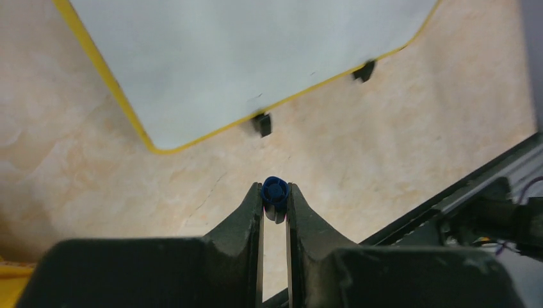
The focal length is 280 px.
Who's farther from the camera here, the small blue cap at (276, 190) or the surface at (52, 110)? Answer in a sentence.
It would be the surface at (52, 110).
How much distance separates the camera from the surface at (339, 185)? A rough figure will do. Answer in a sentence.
It's roughly 365 millimeters from the lens.
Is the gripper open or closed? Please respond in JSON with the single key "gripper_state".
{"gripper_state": "closed"}
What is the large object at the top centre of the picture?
It is a flat white panel with a yellow edge.
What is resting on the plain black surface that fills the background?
The surface is mottled beige, not black.
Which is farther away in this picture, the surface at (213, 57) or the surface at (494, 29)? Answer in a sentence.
The surface at (494, 29) lies farther out.
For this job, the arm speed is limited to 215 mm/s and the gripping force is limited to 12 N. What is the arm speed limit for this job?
The arm speed limit for this job is 215 mm/s.
